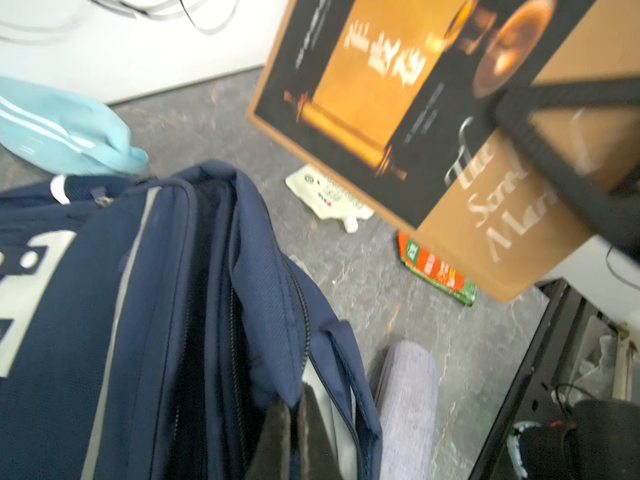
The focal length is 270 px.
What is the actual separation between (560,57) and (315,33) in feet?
0.404

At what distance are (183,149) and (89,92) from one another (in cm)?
19.2

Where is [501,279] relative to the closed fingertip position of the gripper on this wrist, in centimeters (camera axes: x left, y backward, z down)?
(-11.5, -7.5, -3.1)

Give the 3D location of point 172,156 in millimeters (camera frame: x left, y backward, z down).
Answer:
(242, -417, -127)

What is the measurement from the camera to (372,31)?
15.6 cm

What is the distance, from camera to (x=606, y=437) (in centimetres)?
25.8

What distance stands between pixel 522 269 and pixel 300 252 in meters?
0.275

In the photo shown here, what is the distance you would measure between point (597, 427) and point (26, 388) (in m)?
0.458

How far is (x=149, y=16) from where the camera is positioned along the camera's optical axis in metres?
0.427

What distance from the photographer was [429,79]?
152 mm

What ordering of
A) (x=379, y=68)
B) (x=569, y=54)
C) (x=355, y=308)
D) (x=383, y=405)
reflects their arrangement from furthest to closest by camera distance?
(x=355, y=308)
(x=383, y=405)
(x=379, y=68)
(x=569, y=54)

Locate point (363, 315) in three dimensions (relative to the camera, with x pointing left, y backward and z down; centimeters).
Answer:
(-5.7, -37.5, 9.8)

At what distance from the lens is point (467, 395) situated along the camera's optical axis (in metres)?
0.364

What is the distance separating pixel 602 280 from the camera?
492mm

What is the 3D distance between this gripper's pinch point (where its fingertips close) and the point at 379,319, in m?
0.306

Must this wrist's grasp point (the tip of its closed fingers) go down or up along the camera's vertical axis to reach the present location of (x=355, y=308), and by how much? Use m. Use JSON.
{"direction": "down", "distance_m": 0.037}

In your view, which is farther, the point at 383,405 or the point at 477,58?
the point at 383,405

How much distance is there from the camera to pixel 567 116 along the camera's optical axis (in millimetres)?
135

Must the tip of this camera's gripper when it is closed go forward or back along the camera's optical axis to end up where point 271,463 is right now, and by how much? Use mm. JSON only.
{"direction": "back", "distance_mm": 33}

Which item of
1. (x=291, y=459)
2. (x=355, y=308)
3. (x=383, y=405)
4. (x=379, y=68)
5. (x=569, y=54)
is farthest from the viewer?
(x=355, y=308)

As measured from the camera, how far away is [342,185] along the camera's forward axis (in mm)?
184

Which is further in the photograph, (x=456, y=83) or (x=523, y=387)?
(x=523, y=387)

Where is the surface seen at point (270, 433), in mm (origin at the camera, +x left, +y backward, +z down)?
(13, -68, 47)

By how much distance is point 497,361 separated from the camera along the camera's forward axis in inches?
15.88

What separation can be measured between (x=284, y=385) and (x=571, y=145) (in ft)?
0.531

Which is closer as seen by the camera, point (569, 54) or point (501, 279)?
point (569, 54)

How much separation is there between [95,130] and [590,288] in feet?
2.652
